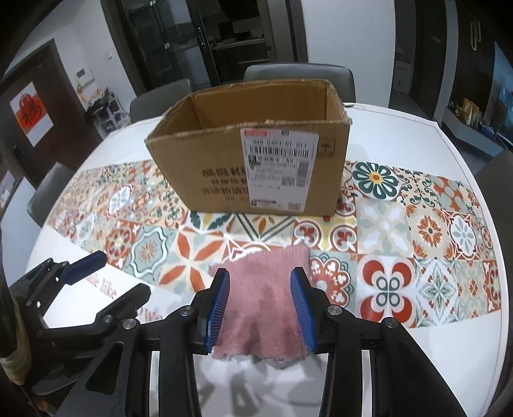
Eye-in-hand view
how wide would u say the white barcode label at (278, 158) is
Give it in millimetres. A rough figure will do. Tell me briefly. Somewhere near 72 mm.
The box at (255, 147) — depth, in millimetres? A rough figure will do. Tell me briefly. Estimated at 187 mm.
